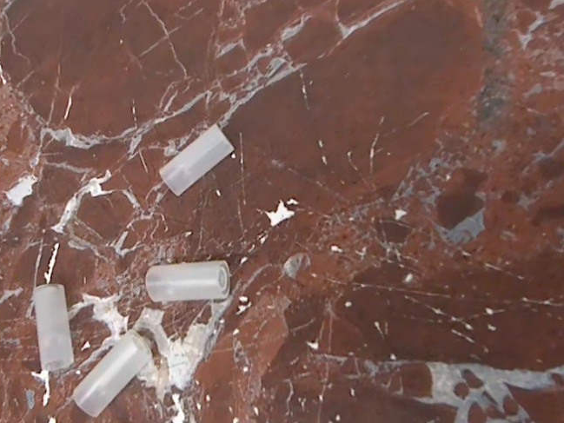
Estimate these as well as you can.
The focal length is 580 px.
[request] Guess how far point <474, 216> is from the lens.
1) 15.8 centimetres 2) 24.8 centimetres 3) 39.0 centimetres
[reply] 2
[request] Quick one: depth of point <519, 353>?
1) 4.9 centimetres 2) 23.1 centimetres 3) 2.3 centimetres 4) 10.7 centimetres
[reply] 2
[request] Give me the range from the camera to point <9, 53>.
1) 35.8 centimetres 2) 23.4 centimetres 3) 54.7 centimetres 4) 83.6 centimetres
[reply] 1
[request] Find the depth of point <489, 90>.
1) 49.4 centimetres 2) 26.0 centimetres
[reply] 2
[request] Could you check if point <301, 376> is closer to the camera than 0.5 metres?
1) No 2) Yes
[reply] 2
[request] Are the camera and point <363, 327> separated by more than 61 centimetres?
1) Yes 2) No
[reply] 2
